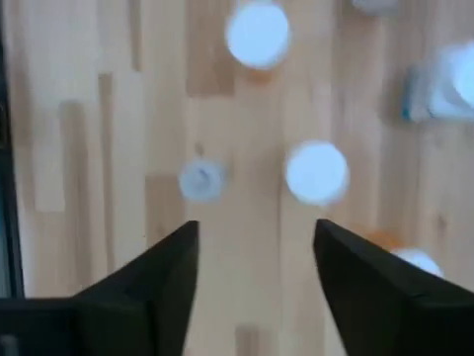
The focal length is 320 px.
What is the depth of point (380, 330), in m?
0.067
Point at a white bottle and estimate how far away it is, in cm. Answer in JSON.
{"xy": [466, 84], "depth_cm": 19.9}
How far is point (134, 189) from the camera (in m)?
0.320
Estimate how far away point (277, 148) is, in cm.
30.0
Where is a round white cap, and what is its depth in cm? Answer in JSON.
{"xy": [202, 177], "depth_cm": 31.0}
